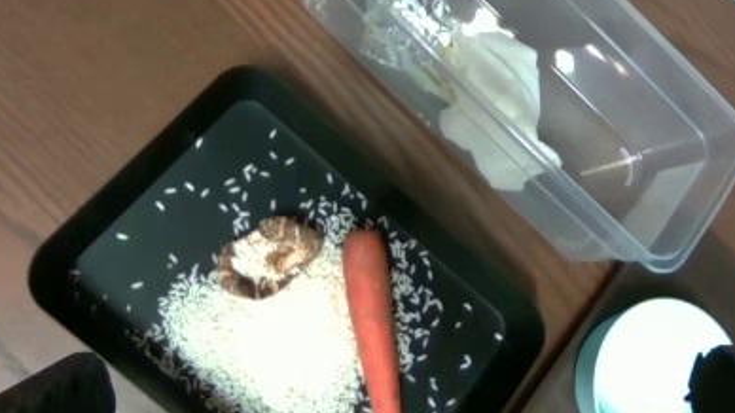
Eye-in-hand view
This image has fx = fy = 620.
State the distance between the gripper fingertips and the black tray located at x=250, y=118. Reply in plain English. -> The separation between the fingertips and the black tray measures 34.4cm.
How far back from the lens is the orange carrot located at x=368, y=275? Reply in plain English. -> Along the camera's viewing axis, the orange carrot is 38.9cm out.
Please say whether the orange carrot lies to the right of the robot's hand. (Y/N) -> N.
